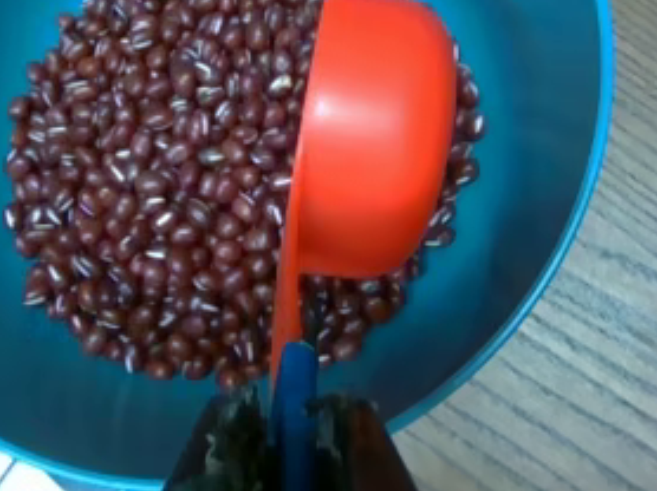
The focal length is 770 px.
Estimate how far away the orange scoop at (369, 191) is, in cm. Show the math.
Physical size ≈ 2.8 cm
Edge pixels: (293, 179), (435, 202)
Size in pixels = √((435 − 293)² + (202 − 179)²) = 144 px
Depth = focal length × physical size / size in pixels = 770 × 2.8 / 144 = 15.0 cm
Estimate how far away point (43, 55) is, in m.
0.22
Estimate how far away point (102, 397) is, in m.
0.17
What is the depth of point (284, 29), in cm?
20.8
